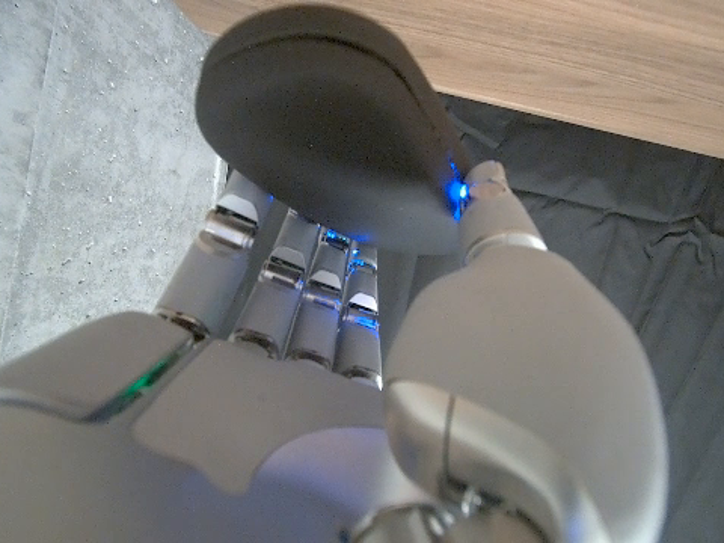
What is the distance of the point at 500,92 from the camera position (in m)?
0.42

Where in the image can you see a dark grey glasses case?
(323,144)

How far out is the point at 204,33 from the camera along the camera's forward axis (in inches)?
19.97

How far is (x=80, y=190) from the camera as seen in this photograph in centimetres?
39.8

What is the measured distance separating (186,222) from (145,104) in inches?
7.20

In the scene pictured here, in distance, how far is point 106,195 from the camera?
1.413 feet

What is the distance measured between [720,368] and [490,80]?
59.3cm

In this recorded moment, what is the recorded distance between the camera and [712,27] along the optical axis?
0.26m

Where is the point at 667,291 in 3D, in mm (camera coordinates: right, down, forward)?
(496, 31, 531)

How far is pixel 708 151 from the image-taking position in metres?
0.41

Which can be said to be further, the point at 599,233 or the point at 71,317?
the point at 599,233

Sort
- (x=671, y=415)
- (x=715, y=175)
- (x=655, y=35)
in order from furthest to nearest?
1. (x=671, y=415)
2. (x=715, y=175)
3. (x=655, y=35)

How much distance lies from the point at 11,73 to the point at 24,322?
0.23 meters

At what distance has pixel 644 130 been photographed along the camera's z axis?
411 millimetres

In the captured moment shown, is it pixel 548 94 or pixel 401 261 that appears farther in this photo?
pixel 401 261

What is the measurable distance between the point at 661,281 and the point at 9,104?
0.85 m

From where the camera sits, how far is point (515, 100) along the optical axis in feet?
1.41

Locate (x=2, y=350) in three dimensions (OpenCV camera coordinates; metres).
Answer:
(-0.373, 0.076, 0.354)
